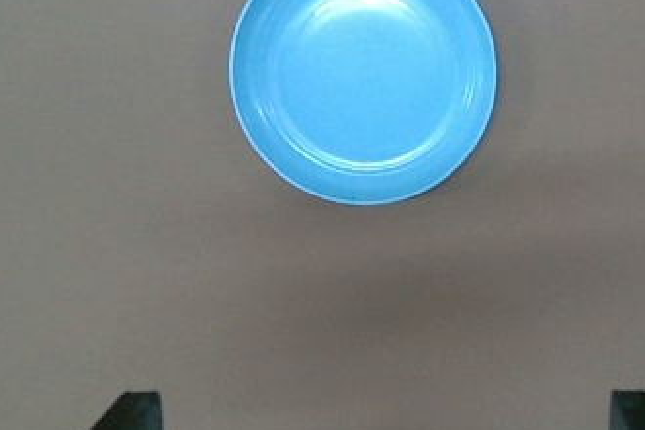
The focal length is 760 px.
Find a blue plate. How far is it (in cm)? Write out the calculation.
Pixel: (362, 49)
Endpoints: (229, 71), (495, 71)
Apparent size = 495 - 229 = 266 px
Actual size ≈ 19.7 cm
Distance = focal length · actual size / apparent size = 760 · 19.7 / 266 = 56.3 cm
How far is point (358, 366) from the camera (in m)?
0.620
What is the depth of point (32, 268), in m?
0.608
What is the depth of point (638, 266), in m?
0.606
